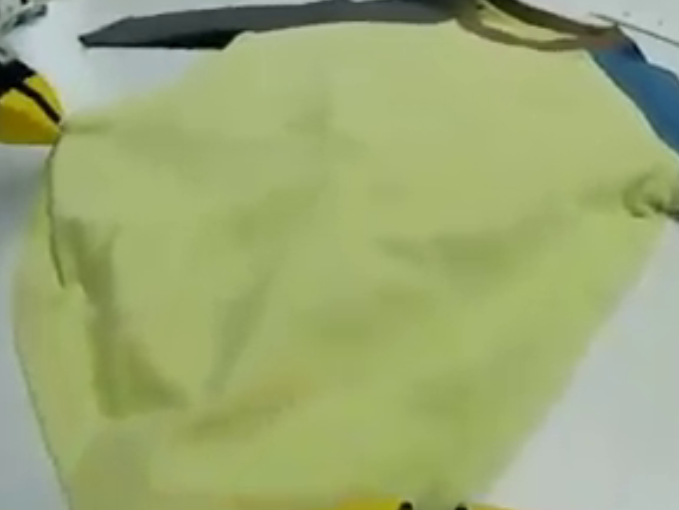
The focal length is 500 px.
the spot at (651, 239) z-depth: 17.2 cm
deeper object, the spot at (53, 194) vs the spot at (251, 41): the spot at (251, 41)
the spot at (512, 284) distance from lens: 16.2 cm
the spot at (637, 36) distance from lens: 35.7 cm
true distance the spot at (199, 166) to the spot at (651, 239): 20.7 cm
